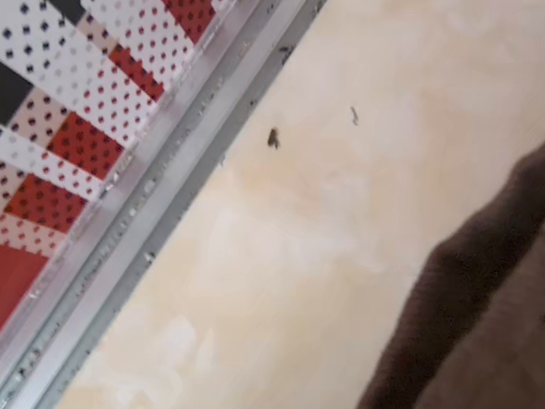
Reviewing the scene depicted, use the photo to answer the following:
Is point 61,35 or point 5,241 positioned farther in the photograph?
point 5,241

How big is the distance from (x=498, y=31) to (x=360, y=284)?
0.331ft

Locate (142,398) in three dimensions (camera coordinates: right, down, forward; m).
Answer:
(-0.047, 0.068, 0.197)

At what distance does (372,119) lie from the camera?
199 mm

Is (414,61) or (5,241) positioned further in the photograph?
(5,241)

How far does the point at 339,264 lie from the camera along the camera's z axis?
18.8cm

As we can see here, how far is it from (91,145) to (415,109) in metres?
0.15

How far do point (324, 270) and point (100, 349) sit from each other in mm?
91

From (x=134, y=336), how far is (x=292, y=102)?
0.337ft

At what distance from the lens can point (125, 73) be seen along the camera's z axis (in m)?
0.26

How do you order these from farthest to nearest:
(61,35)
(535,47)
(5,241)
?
(5,241), (61,35), (535,47)

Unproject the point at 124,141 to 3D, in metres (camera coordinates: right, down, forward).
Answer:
(-0.072, -0.028, 0.280)

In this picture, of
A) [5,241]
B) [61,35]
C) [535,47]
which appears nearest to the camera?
[535,47]

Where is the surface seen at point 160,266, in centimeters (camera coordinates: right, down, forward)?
(-4.1, 2.3, 20.8)

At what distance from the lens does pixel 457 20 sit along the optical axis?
0.652ft

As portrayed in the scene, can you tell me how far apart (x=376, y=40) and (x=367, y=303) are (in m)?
0.09

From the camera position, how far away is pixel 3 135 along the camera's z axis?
224 mm

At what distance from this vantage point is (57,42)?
22.2 centimetres

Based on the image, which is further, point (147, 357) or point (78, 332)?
point (78, 332)

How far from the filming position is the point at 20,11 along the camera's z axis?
0.20 metres

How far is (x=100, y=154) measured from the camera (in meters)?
0.27

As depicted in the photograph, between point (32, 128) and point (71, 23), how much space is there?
43 mm

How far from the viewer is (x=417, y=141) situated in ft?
0.63
